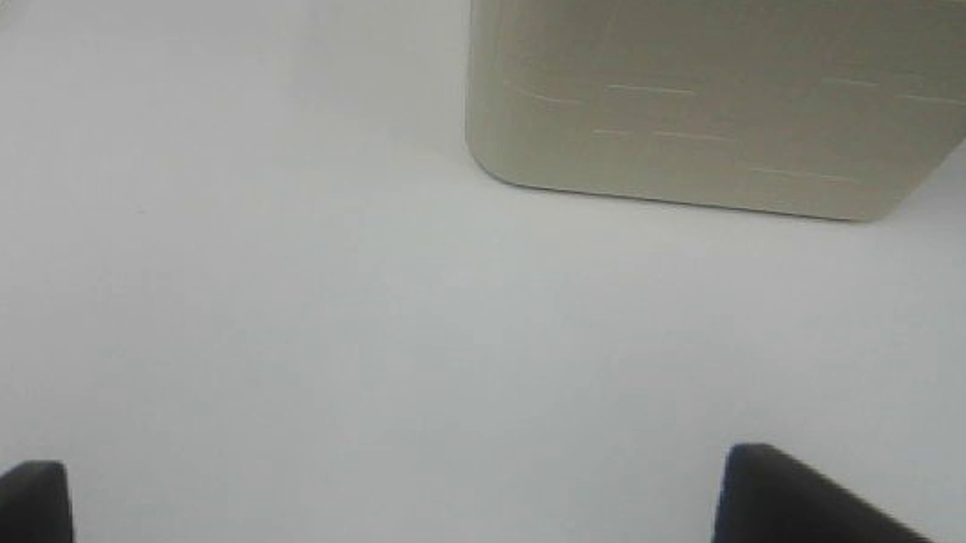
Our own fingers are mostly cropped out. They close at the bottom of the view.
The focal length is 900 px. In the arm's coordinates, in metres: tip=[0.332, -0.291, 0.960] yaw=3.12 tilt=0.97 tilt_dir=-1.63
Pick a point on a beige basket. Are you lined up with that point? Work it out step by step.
Beige basket: pixel (690, 42)
Where the gripper would land, going straight down: below the image
Gap right in the image ≈ 0.121 m
Gap up in the image ≈ 0.221 m
Image right, in the arm's axes = (cos(yaw), sin(yaw)) = (cos(3.12), sin(3.12)) = (-1.000, 0.022)
Image up, in the arm's axes = (-sin(yaw), cos(yaw)) = (-0.022, -1.000)
Move = gap right * image right + gap up * image up = 0.121 * (-1.000, 0.022) + 0.221 * (-0.022, -1.000) = (-0.126, -0.218) m
Target = tip + move = (0.332, -0.291) + (-0.126, -0.218) = (0.206, -0.509) m
Distance to move = sqrt((-0.126)^2 + (-0.218)^2) = 0.252 m
Lined up (within 0.02 m)? 0.252 >= 0.02, so no
